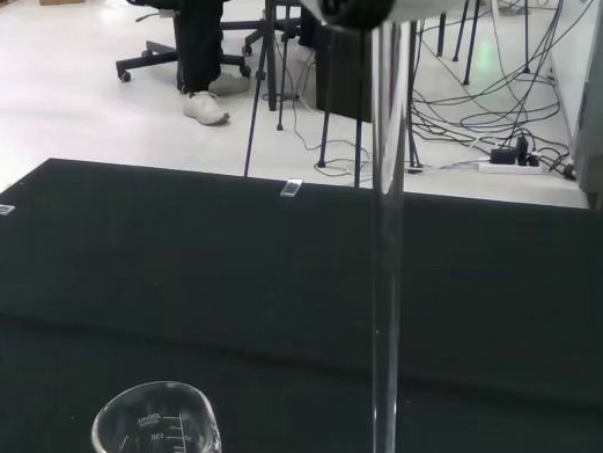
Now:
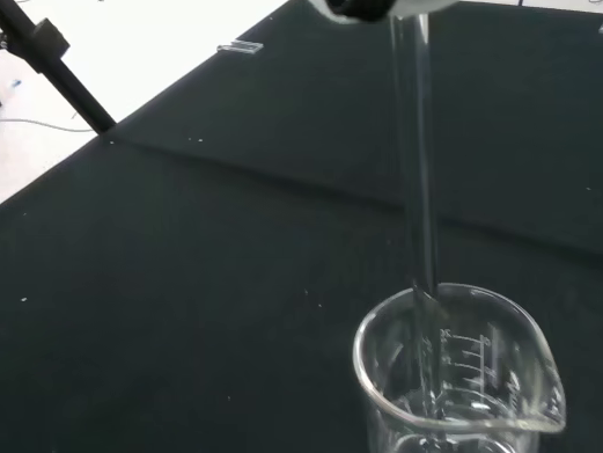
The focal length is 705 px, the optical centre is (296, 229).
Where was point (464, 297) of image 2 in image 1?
[163, 388]
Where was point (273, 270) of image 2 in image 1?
[32, 395]
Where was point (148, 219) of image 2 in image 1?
out of view
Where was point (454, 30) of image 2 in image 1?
[176, 194]
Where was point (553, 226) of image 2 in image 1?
[244, 339]
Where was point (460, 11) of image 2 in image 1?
[180, 178]
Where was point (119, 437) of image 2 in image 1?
out of view
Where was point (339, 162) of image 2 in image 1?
[86, 304]
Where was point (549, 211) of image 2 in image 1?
[241, 329]
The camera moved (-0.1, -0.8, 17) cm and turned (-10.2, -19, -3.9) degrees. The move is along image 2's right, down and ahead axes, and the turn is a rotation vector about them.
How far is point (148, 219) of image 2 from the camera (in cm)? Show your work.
In image 1: out of view, so can't triangulate
Depth: about 51.1 cm
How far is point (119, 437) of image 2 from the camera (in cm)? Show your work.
In image 1: out of view, so can't triangulate
Depth: about 36.5 cm
